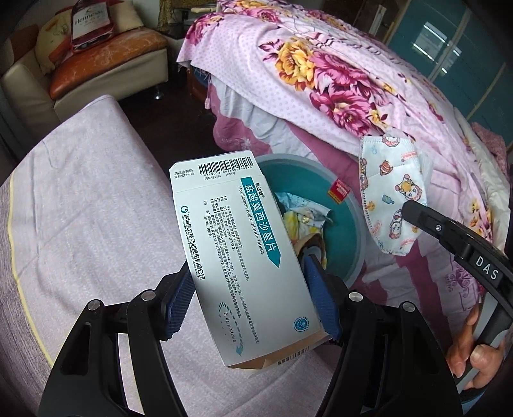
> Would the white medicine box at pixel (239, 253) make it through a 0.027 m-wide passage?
no
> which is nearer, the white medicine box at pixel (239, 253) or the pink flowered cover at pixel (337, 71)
white medicine box
